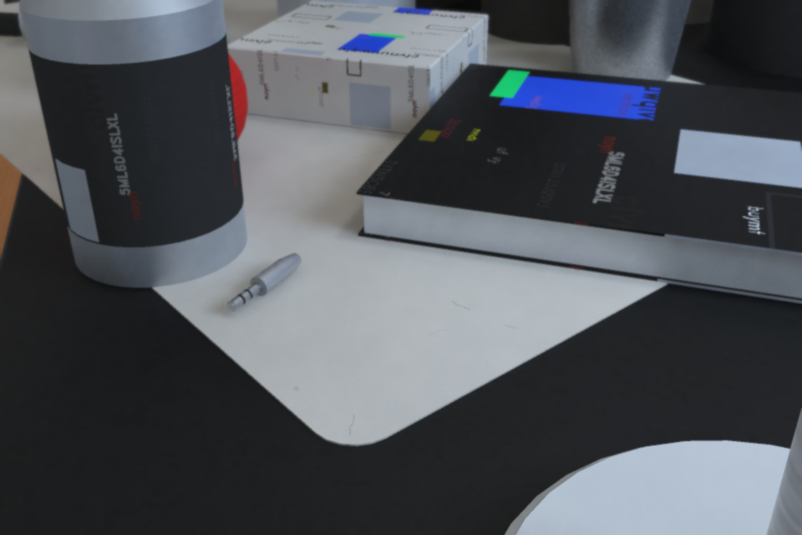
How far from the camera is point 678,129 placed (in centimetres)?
36.0

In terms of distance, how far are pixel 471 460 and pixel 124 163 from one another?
5.42 inches

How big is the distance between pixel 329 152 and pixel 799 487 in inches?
11.16

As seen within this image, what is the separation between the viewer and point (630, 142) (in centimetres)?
34.8

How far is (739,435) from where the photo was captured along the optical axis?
22.3 centimetres

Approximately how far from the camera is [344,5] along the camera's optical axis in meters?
0.485

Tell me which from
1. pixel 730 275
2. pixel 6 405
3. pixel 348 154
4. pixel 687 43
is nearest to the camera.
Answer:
pixel 6 405

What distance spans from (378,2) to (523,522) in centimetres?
40.2

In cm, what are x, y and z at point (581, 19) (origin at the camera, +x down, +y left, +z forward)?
(-13.0, -9.4, 45.9)

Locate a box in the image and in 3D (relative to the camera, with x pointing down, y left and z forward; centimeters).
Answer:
(357,63), at (-9.2, 1.9, 39.6)

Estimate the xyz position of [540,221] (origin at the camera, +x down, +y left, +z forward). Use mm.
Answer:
(-16, -47, 294)

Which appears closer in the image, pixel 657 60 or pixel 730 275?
pixel 730 275

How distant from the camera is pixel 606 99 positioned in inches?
15.49

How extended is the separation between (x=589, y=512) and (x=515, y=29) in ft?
1.333

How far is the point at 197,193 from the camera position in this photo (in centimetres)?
28.0

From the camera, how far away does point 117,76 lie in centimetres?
25.2

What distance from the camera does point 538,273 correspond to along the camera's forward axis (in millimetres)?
294

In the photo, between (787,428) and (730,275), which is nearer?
(787,428)
